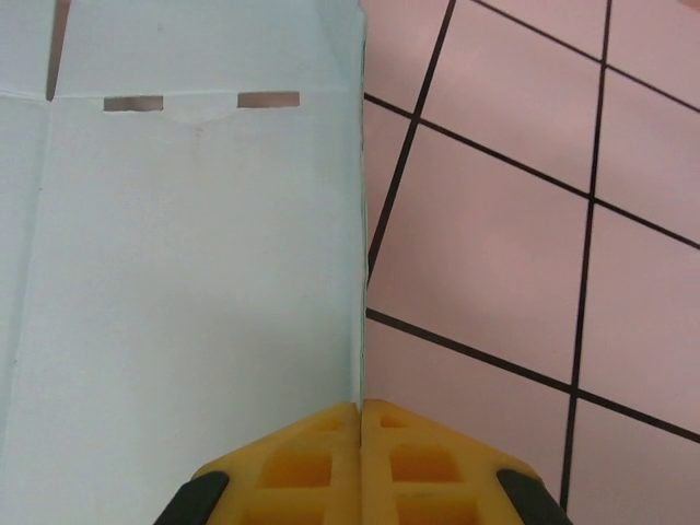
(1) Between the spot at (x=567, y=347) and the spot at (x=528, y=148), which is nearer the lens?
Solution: It's the spot at (x=567, y=347).
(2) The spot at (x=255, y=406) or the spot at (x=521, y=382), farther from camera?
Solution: The spot at (x=521, y=382) is the farther one.
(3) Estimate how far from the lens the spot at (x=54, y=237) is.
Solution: Its depth is about 5.2 inches.
